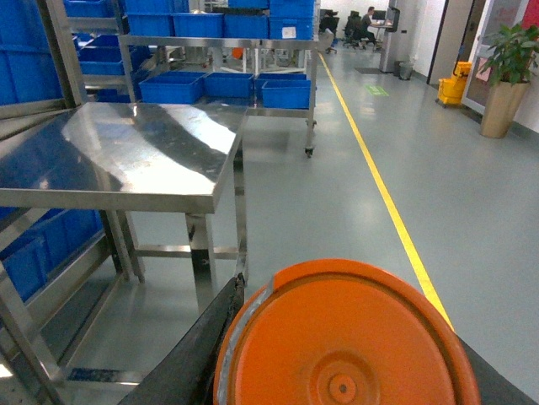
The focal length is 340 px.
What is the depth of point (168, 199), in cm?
60.4
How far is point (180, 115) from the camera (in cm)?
102.7
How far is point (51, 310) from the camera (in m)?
1.092
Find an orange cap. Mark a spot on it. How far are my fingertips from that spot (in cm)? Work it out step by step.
Where the fingertips would meet: at (306, 287), depth ≈ 10.1 cm
Orange cap: at (345, 346), depth ≈ 6.3 cm
Ahead = object depth - fingertip depth = 6.3 - 10.1 = -3.8 cm
Right of the fingertips ≈ 0.4 cm
Down from the fingertips ≈ 0.2 cm
Straight-line distance = √(ahead² + right² + down²) = √((-3.8)² + 0.4² + 0.2²) = 3.8 cm
